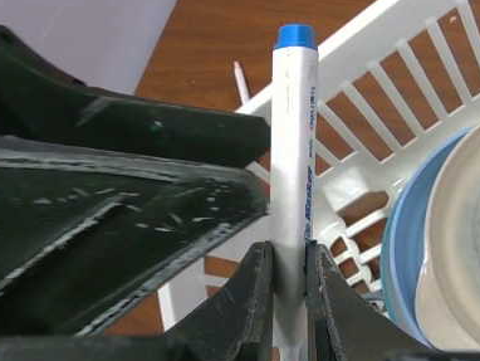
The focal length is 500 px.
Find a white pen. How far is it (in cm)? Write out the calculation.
Location: (294, 64)
Edge pixels: (270, 211), (311, 212)
Apparent span = sqrt((311 - 270)**2 + (212 - 211)**2) = 41 px
Physical span ~ 1.2 cm
Depth = focal length * physical span / apparent span = 500 * 1.2 / 41 = 14.6 cm
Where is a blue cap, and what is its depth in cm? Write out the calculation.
Location: (294, 35)
Edge pixels: (278, 36), (314, 36)
Apparent span = 314 - 278 = 36 px
Physical span ~ 1.0 cm
Depth = focal length * physical span / apparent span = 500 * 1.0 / 36 = 13.9 cm
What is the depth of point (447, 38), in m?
0.45
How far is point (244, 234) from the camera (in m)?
0.38
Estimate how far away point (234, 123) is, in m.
0.18
